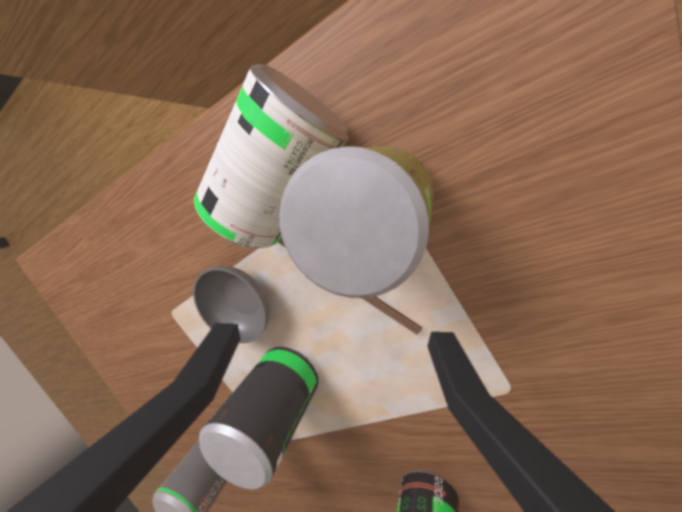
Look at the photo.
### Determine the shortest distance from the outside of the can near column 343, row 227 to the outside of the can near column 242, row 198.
0.006 m.

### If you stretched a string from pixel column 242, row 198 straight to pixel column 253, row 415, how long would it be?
0.184 m.

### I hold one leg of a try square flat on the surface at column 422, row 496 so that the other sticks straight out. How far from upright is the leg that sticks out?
90 deg.

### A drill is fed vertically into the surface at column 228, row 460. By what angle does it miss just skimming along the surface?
90 deg.

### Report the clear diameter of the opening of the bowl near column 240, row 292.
0.086 m.

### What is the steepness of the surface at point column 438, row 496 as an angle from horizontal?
90 deg.

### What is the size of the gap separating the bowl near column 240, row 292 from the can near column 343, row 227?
0.115 m.

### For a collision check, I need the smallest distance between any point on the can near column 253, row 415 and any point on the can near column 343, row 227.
0.162 m.

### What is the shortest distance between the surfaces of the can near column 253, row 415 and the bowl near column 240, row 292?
0.025 m.

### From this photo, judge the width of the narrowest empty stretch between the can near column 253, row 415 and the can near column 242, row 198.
0.136 m.

